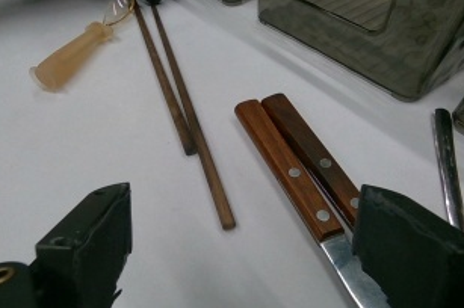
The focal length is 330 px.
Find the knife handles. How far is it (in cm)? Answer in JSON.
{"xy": [295, 162], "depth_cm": 16.9}
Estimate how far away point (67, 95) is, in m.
0.237
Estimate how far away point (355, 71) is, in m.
0.222
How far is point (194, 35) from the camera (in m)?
0.272
